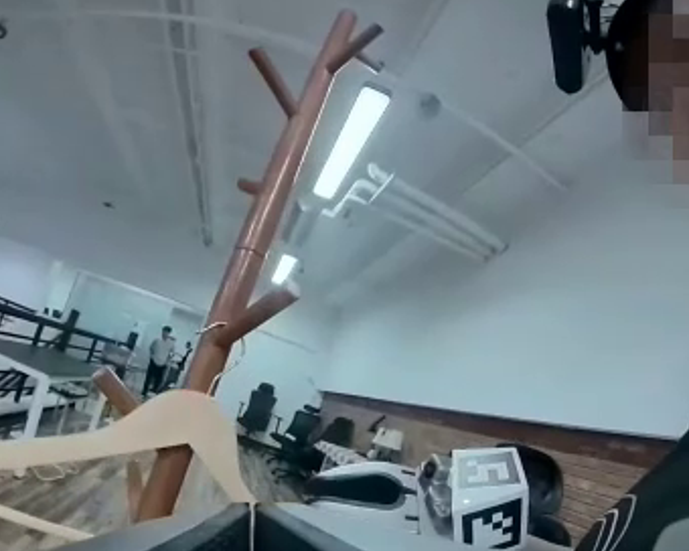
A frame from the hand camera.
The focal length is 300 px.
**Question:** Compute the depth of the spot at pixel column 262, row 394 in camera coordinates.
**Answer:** 4.86 metres

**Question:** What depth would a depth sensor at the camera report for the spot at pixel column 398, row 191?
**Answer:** 2.46 metres

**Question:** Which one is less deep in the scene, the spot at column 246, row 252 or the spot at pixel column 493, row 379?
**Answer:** the spot at column 246, row 252

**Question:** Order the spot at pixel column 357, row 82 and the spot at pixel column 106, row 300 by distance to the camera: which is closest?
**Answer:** the spot at pixel column 357, row 82

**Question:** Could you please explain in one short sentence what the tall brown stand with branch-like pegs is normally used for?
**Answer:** It is normally used for hanging up coats, hats and other clothing.

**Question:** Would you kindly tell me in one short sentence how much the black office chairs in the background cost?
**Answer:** I'm sorry, but I can't tell the price of the chairs from this photo.

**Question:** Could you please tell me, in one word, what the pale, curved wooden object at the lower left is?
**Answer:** Hanger

